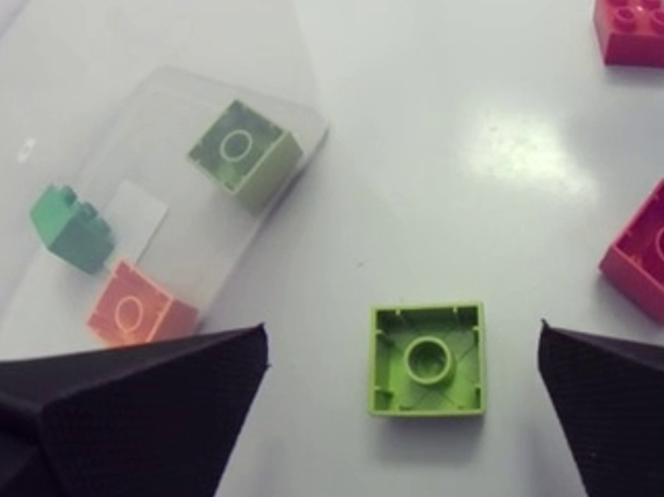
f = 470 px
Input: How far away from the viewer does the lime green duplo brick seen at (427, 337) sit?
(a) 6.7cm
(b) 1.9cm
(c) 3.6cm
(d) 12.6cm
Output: d
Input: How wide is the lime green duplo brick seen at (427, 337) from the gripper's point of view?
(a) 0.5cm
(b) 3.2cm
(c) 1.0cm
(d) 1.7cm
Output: b
